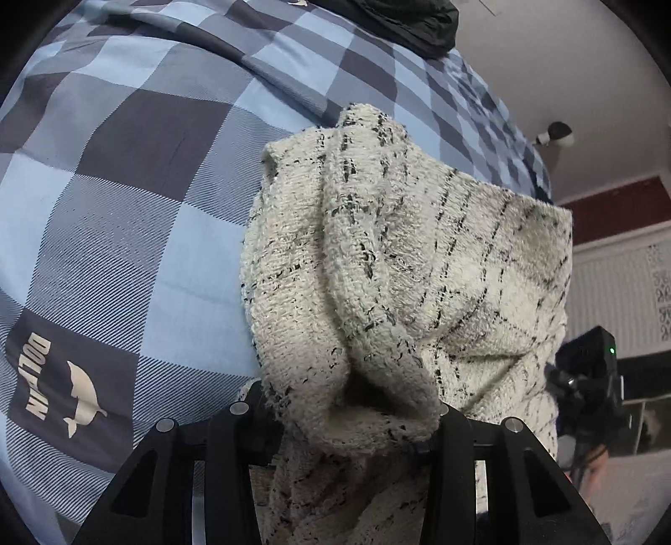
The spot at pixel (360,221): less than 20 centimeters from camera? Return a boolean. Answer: true
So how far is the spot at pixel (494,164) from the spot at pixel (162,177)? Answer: 55.1 centimeters
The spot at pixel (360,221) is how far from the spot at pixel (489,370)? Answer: 12.4 centimeters
